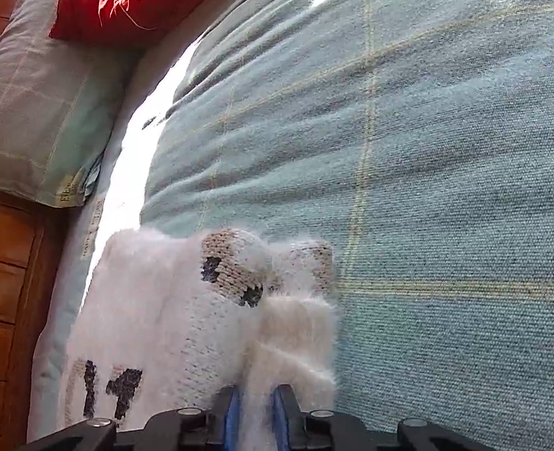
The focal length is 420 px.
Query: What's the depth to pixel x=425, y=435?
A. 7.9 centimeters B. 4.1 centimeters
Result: A.
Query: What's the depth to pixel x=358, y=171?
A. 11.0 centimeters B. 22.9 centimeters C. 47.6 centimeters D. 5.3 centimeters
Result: B.
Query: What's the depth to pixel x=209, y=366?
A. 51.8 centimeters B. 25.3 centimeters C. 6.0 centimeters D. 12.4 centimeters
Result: D.
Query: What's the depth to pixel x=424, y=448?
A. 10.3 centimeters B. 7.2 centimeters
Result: B.
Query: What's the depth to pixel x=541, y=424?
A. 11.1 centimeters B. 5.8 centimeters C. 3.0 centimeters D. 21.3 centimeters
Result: A.
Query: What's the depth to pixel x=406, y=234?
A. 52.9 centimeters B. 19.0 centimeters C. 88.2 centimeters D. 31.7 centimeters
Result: B.
